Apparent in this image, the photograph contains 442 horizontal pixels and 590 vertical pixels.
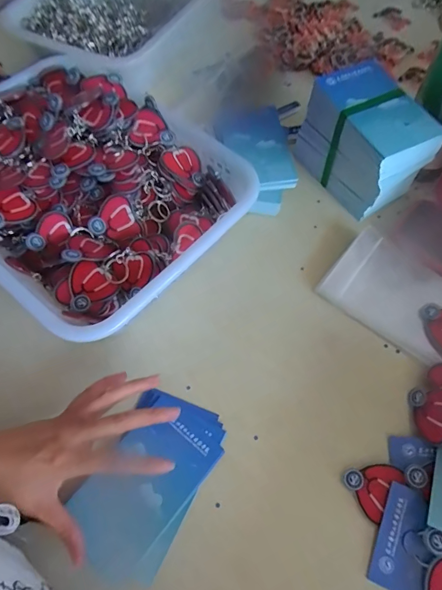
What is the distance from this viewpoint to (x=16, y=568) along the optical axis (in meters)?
0.251

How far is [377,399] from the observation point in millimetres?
373

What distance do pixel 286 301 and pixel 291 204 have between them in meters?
0.132

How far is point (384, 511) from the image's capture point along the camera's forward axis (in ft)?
1.059

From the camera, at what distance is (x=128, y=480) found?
1.104 feet

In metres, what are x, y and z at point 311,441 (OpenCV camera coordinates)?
(0.088, 0.141, 0.358)

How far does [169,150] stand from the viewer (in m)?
0.432

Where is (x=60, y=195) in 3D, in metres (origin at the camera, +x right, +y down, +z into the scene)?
(-0.175, -0.108, 0.419)

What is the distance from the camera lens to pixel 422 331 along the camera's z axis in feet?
1.305

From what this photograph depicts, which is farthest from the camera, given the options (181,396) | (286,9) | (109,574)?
(286,9)

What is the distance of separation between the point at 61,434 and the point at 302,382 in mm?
233

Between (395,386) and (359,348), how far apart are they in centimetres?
5.2

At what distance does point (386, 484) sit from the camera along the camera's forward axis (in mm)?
331

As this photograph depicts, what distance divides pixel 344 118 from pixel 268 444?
0.354 meters

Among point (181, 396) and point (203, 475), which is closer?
point (203, 475)

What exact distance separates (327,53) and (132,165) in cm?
41.9

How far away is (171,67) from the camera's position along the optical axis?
592 mm

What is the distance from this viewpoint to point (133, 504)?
33.0 cm

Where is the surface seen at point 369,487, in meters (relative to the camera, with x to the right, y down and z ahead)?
(0.133, 0.173, 0.333)

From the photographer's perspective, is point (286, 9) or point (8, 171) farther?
point (286, 9)

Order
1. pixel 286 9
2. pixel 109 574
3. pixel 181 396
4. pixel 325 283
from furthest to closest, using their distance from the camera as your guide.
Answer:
1. pixel 286 9
2. pixel 325 283
3. pixel 181 396
4. pixel 109 574

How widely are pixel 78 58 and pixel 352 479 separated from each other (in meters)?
0.594
